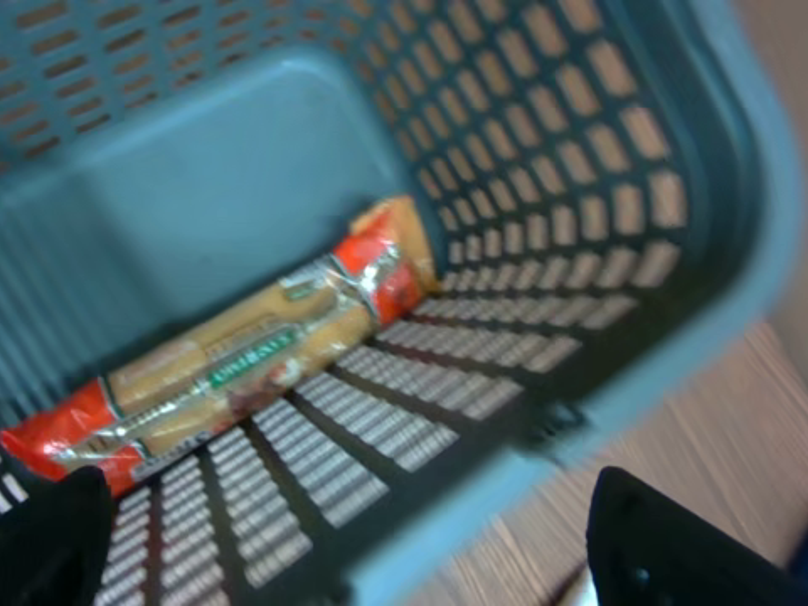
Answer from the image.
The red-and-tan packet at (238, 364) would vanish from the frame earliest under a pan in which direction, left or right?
right
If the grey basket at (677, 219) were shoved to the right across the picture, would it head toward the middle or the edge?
the edge
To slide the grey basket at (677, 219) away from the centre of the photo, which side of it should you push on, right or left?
left
